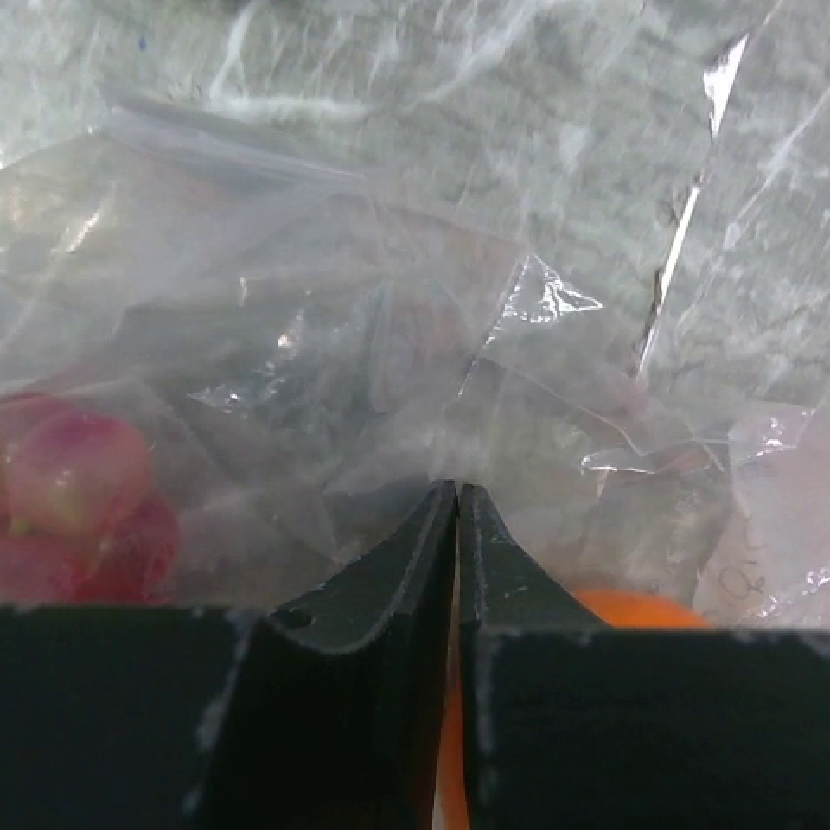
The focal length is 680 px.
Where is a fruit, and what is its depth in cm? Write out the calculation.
Location: (80, 471)
Opposite edges: (78, 412), (78, 536)
Size in pixels = 536 - 412 = 124 px
Physical size ≈ 2.2 cm
Distance from the camera = focal length * physical size / size in pixels = 680 * 2.2 / 124 = 12.1 cm
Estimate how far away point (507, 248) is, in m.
0.151
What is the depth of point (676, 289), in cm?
17.4
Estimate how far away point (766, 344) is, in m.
0.191
